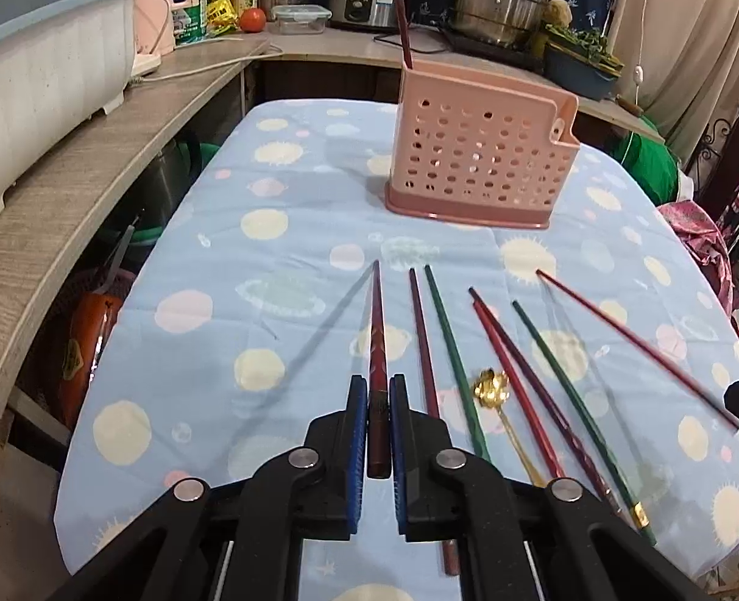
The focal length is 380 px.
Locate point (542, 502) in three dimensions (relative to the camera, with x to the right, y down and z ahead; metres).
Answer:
(0.035, 0.042, 0.063)

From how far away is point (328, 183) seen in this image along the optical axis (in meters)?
0.394

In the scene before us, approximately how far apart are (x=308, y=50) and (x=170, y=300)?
67.0cm

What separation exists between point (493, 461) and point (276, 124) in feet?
1.637

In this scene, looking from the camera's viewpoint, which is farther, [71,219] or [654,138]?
[654,138]

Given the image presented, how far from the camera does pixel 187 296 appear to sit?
27.8 cm

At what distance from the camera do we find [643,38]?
80.7 cm

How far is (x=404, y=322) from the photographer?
285mm

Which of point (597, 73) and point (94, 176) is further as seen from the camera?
point (597, 73)

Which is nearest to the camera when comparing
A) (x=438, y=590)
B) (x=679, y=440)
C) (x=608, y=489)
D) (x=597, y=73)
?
(x=438, y=590)

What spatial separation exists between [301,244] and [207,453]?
0.195m

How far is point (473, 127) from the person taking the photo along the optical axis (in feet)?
0.966

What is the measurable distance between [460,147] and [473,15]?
0.792m

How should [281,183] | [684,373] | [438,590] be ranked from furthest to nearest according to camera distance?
[281,183]
[684,373]
[438,590]

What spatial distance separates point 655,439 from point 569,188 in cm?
35.7

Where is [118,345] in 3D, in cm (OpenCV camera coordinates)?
(-19.4, 3.6, 24.1)

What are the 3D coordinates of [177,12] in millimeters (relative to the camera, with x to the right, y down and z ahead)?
(-448, -654, 584)

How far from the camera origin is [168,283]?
0.932 ft

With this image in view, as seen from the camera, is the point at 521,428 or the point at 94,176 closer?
the point at 521,428

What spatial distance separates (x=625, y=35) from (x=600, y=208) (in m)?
1.069

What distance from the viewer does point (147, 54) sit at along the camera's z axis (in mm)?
480

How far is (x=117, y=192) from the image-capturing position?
270mm

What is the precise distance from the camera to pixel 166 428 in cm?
20.9
